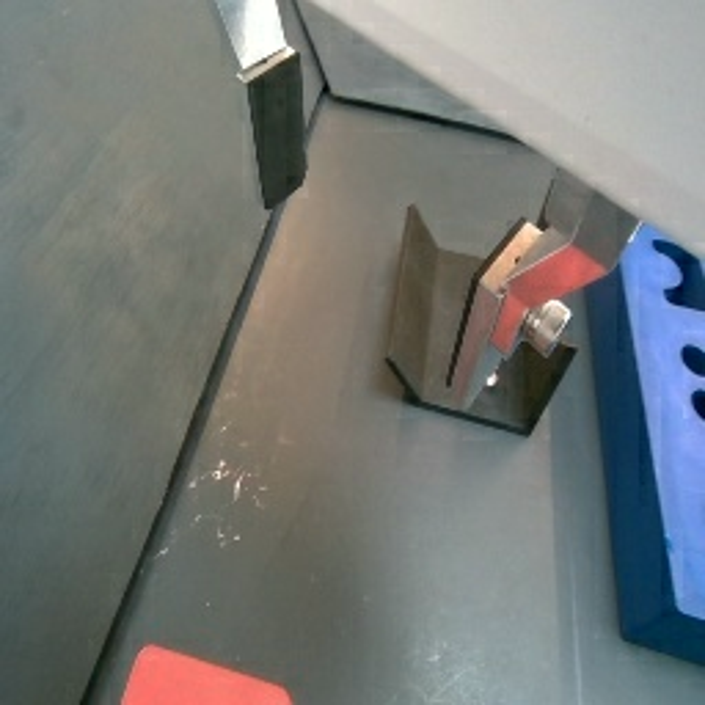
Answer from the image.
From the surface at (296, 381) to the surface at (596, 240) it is 246 millimeters.
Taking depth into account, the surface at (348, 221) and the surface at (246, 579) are 245 millimeters apart.
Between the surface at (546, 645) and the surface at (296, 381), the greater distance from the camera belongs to the surface at (296, 381).
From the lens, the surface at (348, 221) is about 392 millimeters away.
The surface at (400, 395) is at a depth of 310 millimeters.
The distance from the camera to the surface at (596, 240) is 85 millimeters.
